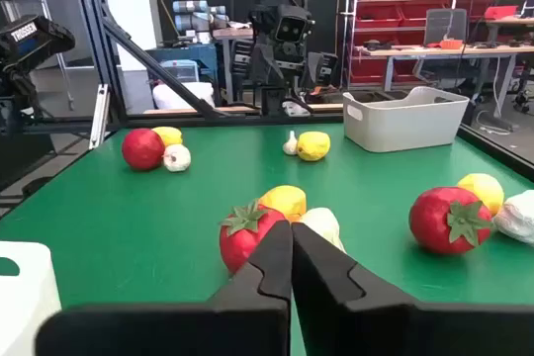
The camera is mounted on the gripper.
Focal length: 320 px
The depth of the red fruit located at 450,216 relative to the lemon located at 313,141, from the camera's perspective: closer.
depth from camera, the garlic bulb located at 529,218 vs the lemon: closer
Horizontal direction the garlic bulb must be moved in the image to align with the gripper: left.
